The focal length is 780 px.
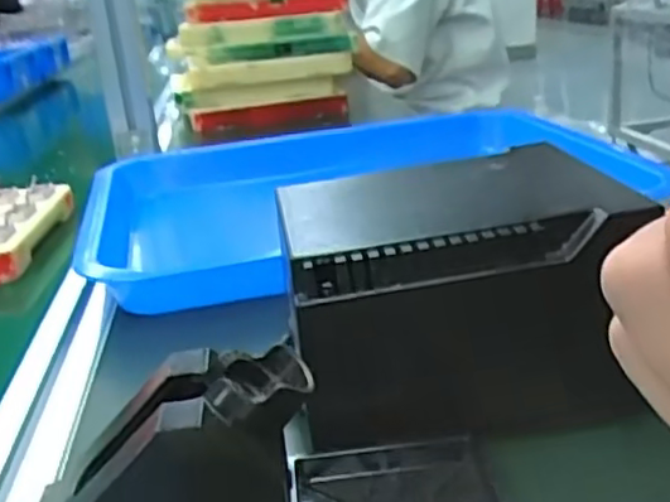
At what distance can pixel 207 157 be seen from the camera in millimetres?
696

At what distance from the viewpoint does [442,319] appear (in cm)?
29.1

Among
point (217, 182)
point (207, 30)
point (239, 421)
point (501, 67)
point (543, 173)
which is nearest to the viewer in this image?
point (239, 421)

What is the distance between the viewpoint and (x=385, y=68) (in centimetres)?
140.9

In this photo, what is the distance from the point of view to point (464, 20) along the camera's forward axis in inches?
59.97

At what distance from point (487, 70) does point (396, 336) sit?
134.4 cm

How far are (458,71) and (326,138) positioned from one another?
0.91 meters

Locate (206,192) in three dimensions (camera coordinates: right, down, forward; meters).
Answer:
(-0.114, -0.052, 0.691)

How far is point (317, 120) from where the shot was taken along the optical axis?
99.4 cm

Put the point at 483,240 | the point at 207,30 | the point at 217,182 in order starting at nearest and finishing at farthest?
the point at 483,240, the point at 217,182, the point at 207,30

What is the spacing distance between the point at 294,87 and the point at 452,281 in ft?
2.34

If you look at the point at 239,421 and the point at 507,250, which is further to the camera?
the point at 507,250

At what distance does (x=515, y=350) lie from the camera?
11.62 inches

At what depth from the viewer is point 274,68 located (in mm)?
943

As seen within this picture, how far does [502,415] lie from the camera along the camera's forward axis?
0.30 metres

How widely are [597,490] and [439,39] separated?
133.8 centimetres

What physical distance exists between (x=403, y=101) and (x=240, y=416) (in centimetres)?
131.1

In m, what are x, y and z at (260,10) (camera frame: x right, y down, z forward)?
(-0.091, -0.293, 0.950)

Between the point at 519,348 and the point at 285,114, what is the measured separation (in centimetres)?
73.7

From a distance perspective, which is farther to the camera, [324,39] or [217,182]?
[324,39]

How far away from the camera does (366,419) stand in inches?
11.78

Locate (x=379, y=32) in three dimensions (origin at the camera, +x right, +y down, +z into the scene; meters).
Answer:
(0.078, -0.390, 1.394)

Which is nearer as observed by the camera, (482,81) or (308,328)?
(308,328)
